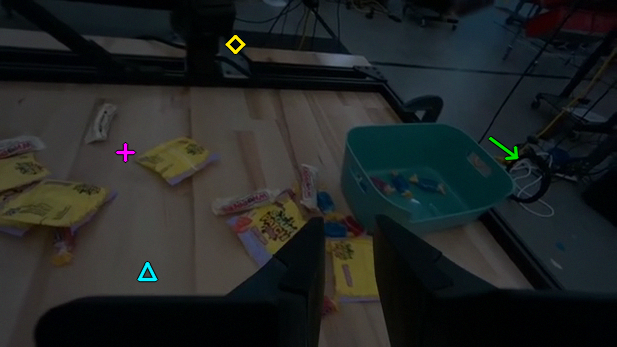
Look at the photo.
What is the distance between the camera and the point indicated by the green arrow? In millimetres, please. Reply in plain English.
Roughly 1910 millimeters.

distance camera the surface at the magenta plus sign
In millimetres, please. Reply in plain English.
That's 409 millimeters.

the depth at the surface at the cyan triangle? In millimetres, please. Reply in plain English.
303 millimeters.

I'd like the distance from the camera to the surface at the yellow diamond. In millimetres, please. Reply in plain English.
586 millimeters or so.

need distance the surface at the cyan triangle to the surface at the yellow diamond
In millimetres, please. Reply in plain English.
Roughly 441 millimeters in a straight line.

